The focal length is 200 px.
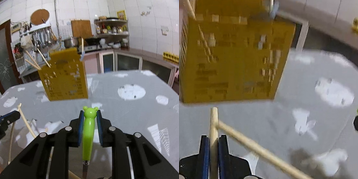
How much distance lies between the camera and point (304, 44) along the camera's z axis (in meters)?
1.39

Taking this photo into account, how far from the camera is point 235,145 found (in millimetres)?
234

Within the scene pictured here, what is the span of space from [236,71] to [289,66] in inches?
8.08

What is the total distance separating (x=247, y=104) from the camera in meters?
0.31

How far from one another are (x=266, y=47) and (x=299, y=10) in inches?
47.53

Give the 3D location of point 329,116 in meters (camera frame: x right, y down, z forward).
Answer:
(0.112, 0.046, 0.347)

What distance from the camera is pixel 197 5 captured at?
0.867 feet

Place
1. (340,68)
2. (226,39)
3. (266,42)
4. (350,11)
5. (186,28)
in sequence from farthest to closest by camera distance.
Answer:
(350,11) → (340,68) → (266,42) → (226,39) → (186,28)

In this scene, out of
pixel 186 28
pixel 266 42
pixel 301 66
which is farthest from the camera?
pixel 301 66

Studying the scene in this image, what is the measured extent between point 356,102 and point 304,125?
0.18m

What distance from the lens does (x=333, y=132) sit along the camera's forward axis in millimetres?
312

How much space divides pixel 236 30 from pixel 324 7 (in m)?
1.73

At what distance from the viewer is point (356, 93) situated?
1.509 ft

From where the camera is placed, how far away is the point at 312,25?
4.188 ft

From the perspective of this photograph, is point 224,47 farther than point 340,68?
No

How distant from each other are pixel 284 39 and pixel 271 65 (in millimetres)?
44

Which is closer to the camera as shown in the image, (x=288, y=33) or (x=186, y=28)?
(x=186, y=28)

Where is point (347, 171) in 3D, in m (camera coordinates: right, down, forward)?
(0.119, 0.111, 0.251)

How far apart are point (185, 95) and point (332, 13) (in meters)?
1.76

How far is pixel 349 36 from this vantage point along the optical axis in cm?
116.5

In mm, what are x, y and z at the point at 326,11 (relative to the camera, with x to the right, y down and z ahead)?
(577, -710, 1724)

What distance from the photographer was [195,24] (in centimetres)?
21.0

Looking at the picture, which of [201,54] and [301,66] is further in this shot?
[301,66]
